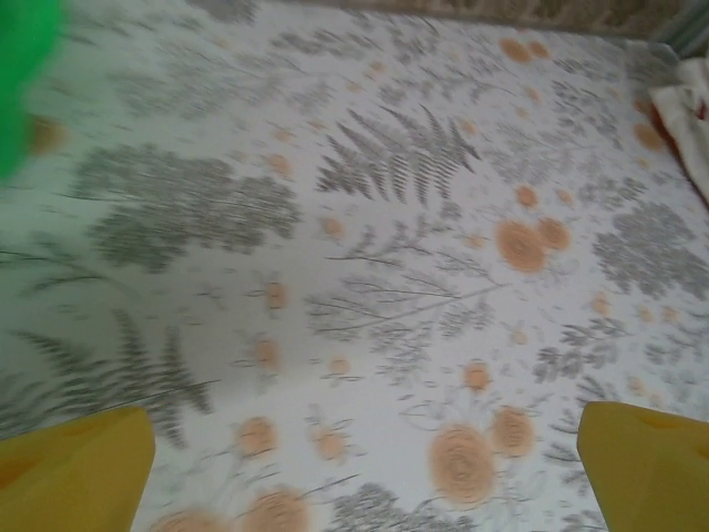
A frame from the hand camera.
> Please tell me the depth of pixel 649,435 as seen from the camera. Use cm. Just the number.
7.4
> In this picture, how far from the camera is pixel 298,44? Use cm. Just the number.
35.9
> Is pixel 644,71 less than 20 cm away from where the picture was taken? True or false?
False
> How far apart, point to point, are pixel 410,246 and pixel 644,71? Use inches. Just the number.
19.5
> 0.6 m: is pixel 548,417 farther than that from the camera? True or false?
False
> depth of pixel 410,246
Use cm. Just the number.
30.1
